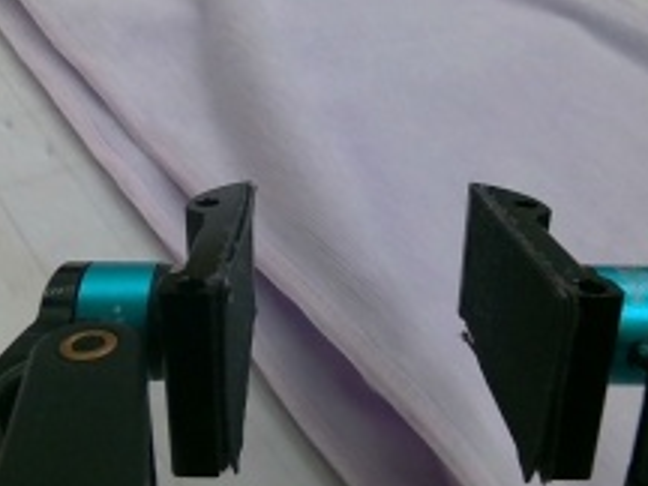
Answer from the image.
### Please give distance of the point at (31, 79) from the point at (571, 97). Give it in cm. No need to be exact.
22 centimeters

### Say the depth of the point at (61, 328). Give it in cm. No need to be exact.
7 centimeters

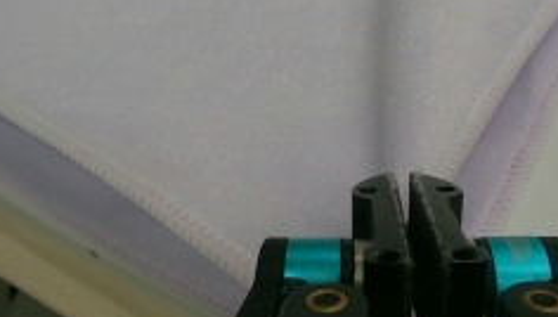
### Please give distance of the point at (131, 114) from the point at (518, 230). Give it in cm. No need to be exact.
13 centimeters

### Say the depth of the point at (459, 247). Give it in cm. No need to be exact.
8 centimeters

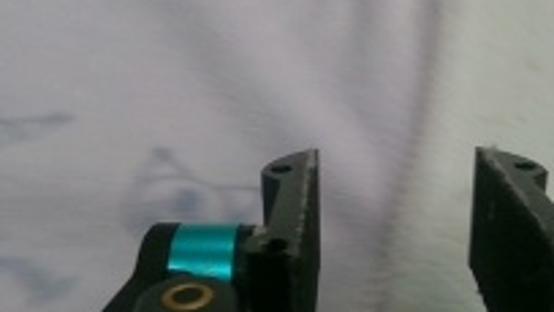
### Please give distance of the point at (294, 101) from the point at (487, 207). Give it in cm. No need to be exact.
6 centimeters

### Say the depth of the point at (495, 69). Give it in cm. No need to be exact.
14 centimeters

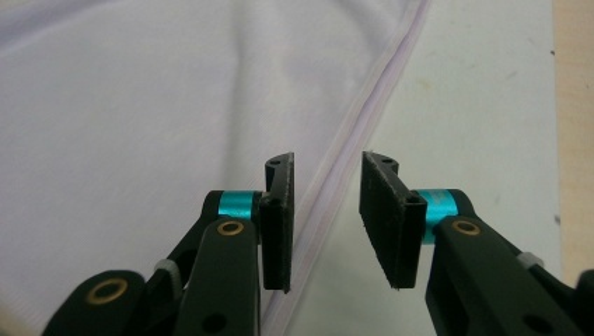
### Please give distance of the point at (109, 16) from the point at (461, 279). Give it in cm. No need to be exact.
35 centimeters

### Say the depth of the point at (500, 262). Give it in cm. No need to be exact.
6 centimeters

